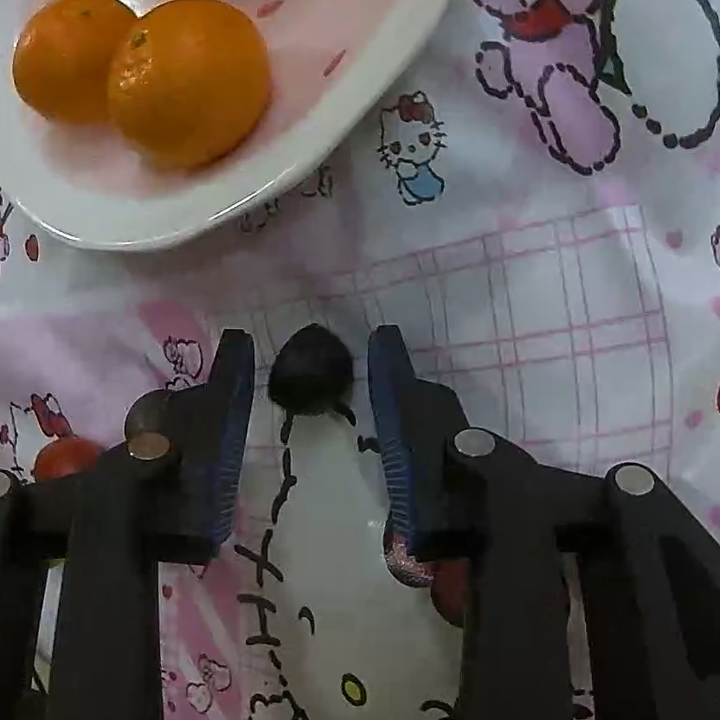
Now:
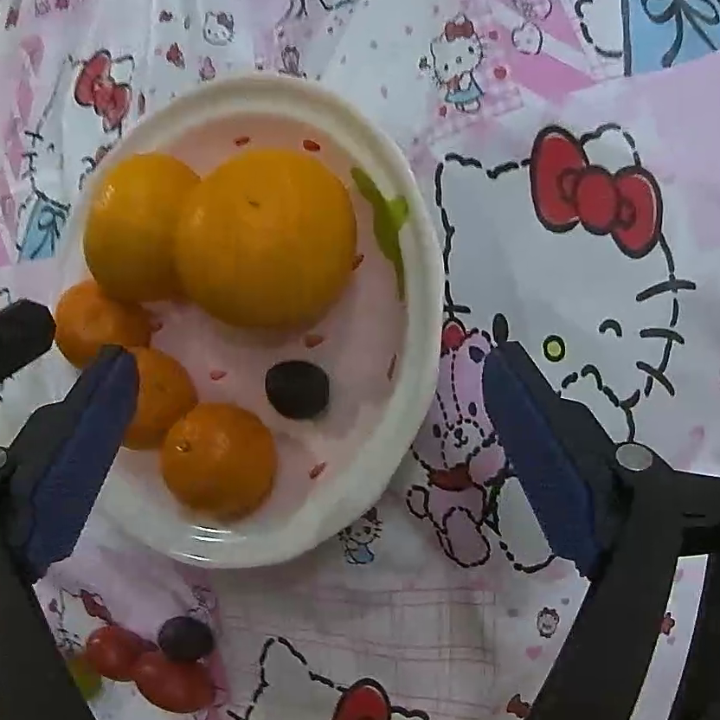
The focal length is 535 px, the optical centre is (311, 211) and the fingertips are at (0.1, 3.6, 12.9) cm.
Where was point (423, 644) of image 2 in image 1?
[548, 327]
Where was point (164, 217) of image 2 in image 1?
out of view
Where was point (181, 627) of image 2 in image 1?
[156, 410]
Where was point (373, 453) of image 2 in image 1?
[408, 1]
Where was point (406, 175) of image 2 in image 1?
out of view
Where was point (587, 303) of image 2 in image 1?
out of view
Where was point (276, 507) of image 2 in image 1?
[279, 130]
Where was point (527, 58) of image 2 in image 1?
out of view
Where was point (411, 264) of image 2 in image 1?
out of view
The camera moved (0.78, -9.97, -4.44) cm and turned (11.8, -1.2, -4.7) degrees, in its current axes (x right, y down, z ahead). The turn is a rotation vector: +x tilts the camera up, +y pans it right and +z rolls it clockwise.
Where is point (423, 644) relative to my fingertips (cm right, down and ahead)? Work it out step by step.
Match in image 1: (548, 327)
Lens distortion: too large to triangulate
Depth by eye ≈ 13.5 cm
Right of the camera ≈ 3.8 cm
Down from the camera ≈ 14.8 cm
Offset = (right, down, depth) − fingertips = (3.8, 14.8, 13.5) − (0.1, 3.6, 12.9) = (3.7, 11.2, 0.6) cm
Between the fingers? no
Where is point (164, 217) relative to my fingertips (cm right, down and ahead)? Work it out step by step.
Match in image 1: out of view, so can't triangulate
Depth by eye ≈ 19.5 cm
Right of the camera = (x − centre x) × depth / focal length = (164 − 311) × 19.5 / 535 = -5.4 cm
Down from the camera = (y − centre y) × depth / focal length = (217 − 211) × 19.5 / 535 = 0.2 cm
Offset = (right, down, depth) − fingertips = (-5.4, 0.2, 19.5) − (0.1, 3.6, 12.9) = (-5.5, -3.4, 6.6) cm
Between the fingers? no
